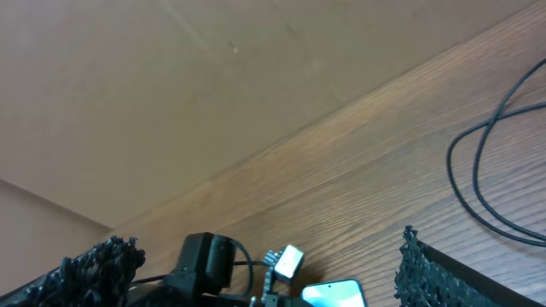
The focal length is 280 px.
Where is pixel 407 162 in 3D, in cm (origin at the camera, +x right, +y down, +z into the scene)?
(20.6, 1.5, 41.4)

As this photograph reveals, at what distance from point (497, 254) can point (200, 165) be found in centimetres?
58.1

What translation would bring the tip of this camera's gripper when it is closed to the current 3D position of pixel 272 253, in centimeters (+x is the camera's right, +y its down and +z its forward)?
(0.3, 10.2, 27.8)

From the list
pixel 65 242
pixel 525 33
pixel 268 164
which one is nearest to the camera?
pixel 525 33

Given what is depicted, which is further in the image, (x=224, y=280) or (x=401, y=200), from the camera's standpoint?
(x=401, y=200)

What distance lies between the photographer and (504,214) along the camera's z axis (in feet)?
1.005

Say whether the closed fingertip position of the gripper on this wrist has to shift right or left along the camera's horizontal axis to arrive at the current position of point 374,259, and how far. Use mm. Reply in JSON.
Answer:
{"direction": "right", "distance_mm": 137}

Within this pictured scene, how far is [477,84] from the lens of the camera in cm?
41.3

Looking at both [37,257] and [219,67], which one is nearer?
[219,67]

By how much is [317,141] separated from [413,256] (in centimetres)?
47.7

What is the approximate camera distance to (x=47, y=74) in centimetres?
50.8

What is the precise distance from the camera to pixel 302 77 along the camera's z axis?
526mm

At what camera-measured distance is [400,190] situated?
1.301ft

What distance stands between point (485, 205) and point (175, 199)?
0.701 metres

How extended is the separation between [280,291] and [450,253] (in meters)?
0.224

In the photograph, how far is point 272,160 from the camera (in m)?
0.614

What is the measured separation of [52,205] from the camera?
2.815 feet

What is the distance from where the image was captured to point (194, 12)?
44.0 centimetres

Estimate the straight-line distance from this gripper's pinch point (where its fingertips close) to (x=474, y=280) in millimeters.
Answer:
57

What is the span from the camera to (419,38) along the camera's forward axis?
18.75 inches

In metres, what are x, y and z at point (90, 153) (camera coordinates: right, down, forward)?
(-0.427, 0.004, 0.654)

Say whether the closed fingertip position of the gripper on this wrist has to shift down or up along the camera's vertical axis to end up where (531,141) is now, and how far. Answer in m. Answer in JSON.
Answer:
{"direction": "up", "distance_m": 0.047}

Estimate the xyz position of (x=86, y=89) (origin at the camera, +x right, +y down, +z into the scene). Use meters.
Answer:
(-0.356, -0.123, 0.532)

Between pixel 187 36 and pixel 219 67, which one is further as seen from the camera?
pixel 219 67

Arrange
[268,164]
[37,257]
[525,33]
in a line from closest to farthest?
[525,33], [268,164], [37,257]

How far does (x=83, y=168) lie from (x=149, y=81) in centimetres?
34.0

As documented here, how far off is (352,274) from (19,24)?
0.642 metres
